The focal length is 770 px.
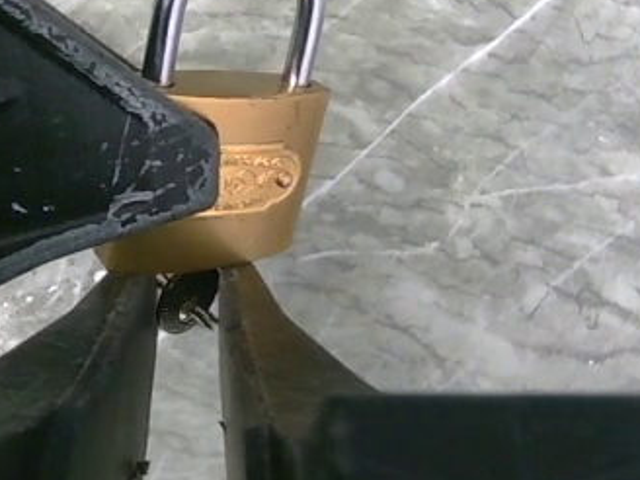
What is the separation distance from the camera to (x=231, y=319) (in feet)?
0.352

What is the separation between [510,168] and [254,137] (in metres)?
0.164

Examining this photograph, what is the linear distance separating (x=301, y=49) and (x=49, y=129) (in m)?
0.046

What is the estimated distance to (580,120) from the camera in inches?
10.60

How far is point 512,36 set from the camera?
0.871 ft

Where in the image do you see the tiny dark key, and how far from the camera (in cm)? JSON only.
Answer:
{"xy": [184, 305], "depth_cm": 13.7}

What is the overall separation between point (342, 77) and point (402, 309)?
79 mm

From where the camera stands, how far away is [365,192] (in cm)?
25.9

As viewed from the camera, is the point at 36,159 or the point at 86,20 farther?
the point at 86,20

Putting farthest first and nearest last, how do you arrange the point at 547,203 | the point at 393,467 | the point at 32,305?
the point at 547,203 → the point at 32,305 → the point at 393,467

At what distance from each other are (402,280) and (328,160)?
0.046 meters

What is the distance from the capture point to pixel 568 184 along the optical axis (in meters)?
0.269

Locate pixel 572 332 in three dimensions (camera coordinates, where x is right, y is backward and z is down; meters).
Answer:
(0.082, -0.270, 0.030)

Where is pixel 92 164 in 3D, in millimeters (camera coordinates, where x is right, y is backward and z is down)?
(-30, -98, -10)

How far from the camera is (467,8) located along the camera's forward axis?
0.263 meters

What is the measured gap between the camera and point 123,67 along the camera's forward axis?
0.318 feet

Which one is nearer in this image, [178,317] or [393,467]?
[393,467]

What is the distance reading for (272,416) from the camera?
0.239 ft
